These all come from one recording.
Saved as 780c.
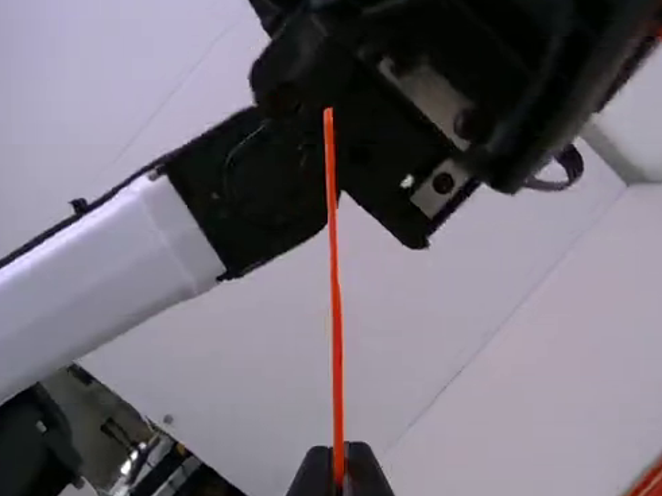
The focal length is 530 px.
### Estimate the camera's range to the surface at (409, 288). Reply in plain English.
Its depth is about 32.6 in.

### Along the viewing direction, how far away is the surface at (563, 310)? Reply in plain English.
About 28.7 in.

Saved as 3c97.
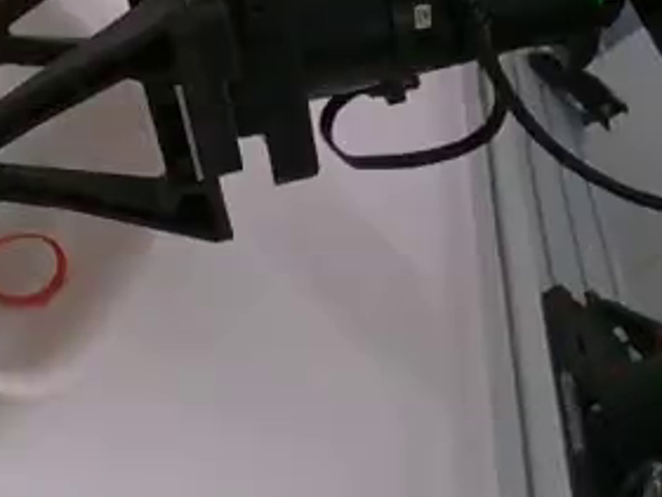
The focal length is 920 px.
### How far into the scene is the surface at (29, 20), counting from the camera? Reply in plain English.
Depth: 14.3 in.

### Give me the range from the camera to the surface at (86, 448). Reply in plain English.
It's 12.5 in away.

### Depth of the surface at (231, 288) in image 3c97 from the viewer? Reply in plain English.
Around 16.8 in.

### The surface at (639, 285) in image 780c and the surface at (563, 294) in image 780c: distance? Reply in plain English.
It comes to 5.3 in.

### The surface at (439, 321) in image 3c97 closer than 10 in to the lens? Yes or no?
No

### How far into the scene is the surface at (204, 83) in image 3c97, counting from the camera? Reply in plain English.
About 8.8 in from the camera.

